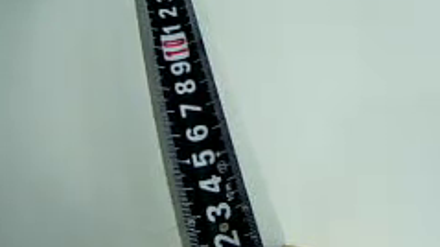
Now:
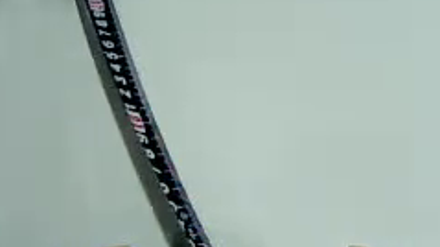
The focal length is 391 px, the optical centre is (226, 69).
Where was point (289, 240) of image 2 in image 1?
[368, 214]
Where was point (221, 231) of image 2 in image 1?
[282, 196]
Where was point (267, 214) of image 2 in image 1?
[343, 178]
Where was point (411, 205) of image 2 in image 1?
out of view
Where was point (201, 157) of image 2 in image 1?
[264, 100]
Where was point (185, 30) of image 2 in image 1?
out of view
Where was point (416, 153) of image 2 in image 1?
out of view
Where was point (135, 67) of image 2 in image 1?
out of view
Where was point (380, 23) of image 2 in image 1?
out of view
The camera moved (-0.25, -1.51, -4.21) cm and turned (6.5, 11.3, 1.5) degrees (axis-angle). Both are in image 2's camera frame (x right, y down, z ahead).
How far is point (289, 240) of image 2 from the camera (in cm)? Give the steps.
Match in image 1: (368, 214)
Lens distortion: too large to triangulate
Depth by eye: about 17.3 cm
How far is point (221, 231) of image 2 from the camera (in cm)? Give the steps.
Match in image 1: (282, 196)
Lens distortion: too large to triangulate
Depth by eye: about 17.5 cm
